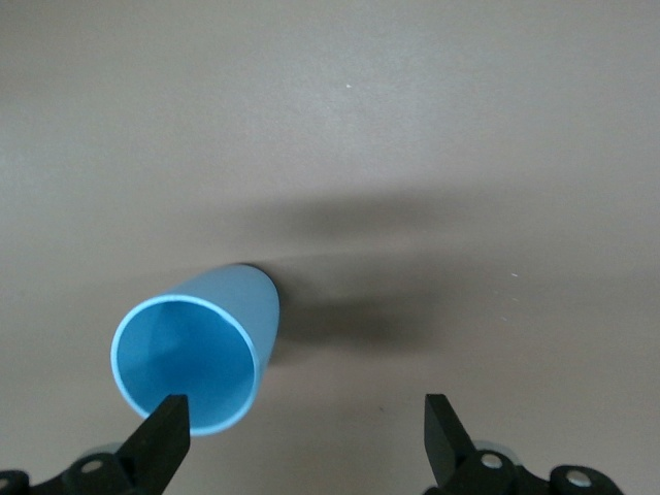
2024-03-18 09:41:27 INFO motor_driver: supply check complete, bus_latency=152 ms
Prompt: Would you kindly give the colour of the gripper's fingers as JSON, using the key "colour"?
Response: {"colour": "black"}

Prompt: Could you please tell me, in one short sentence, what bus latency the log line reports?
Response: The log line reports a bus latency of 152 ms.

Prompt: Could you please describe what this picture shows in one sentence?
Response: A light-blue cup rests on a plain greyish surface, with two black gripper fingers reaching in from the bottom edge.

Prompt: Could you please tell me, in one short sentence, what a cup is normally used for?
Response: A cup is normally used for holding drinks.

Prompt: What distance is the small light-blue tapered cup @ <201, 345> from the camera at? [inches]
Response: around 11.0 inches

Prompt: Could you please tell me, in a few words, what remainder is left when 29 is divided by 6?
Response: A remainder of 5.

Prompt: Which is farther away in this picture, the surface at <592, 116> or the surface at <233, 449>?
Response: the surface at <233, 449>

